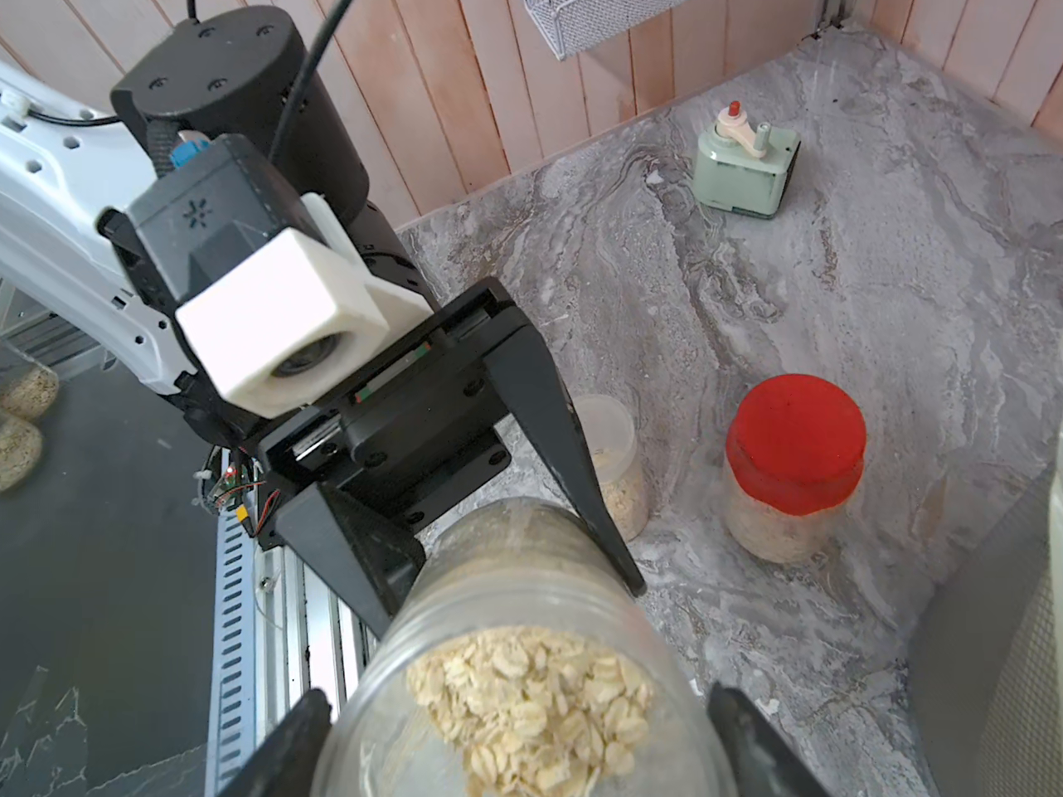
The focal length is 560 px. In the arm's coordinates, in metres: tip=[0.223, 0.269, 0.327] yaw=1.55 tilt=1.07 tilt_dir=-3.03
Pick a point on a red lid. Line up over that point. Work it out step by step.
Red lid: at (794, 438)
Going straight down, the gripper lands at: (653, 786)
Gap right in the image ≈ 0.101 m
Gap up in the image ≈ 0.144 m
Image right, in the arm's axes = (cos(yaw), sin(yaw)) = (cos(1.55), sin(1.55)) = (0.021, 1.000)
Image up, in the arm's axes = (-sin(yaw), cos(yaw)) = (-1.000, 0.021)
Move = gap right × image right + gap up × image up = 0.101 × (0.021, 1.000) + 0.144 × (-1.000, 0.021) = (-0.142, 0.104) m
Goal = tip + move = (0.223, 0.269) + (-0.142, 0.104) = (0.081, 0.373) m
Distance to move = √((-0.142)² + 0.104²) = 0.176 m
Already lined up (within 0.02 m)? 0.176 ≥ 0.02, so no
